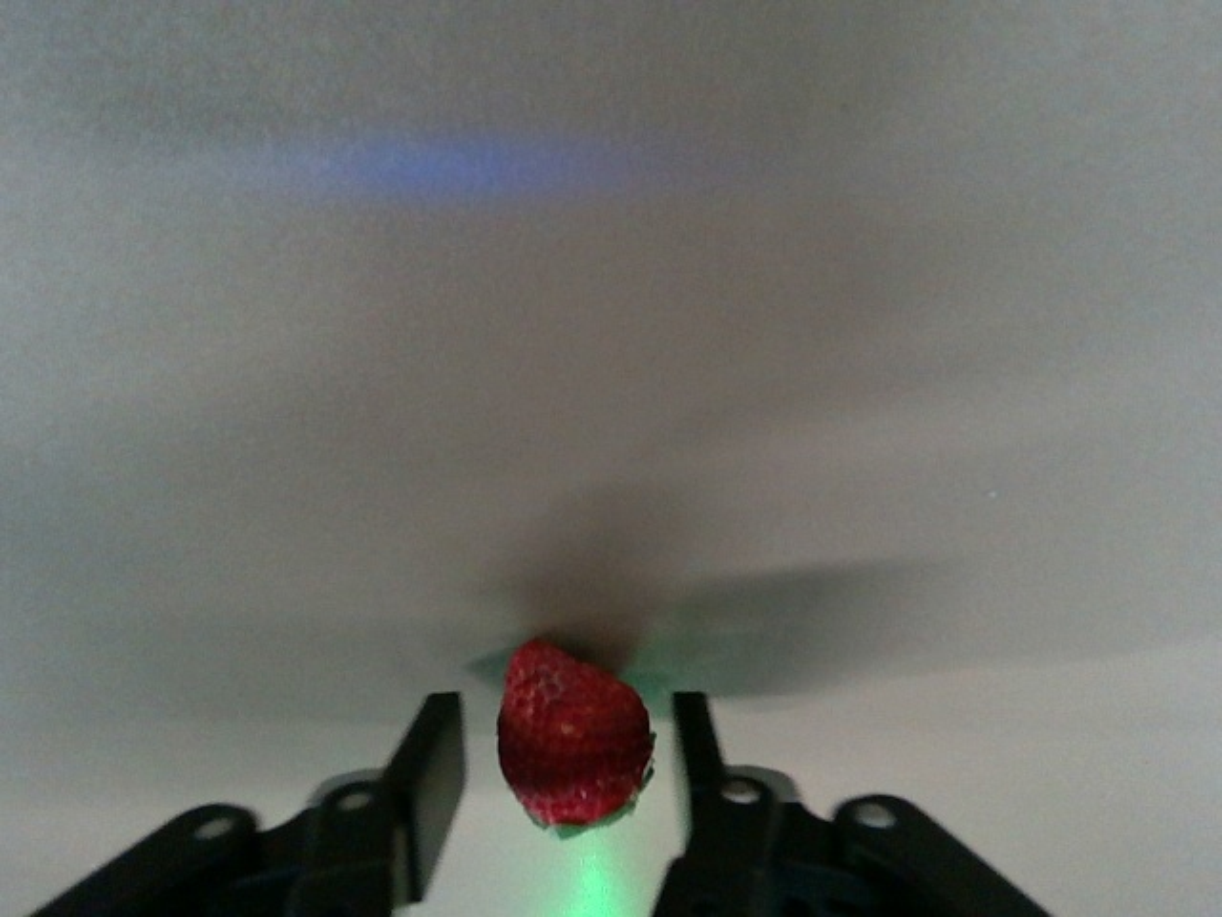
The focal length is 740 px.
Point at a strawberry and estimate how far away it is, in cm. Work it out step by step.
Position in the image: (575, 734)
Opposite edges: (575, 658), (575, 828)
Size in pixels = 828 - 658 = 170 px
Physical size ≈ 3.1 cm
Distance = focal length * physical size / size in pixels = 740 * 3.1 / 170 = 13.5 cm
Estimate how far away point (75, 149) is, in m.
0.09
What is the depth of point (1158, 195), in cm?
8.5
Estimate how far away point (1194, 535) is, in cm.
12.4
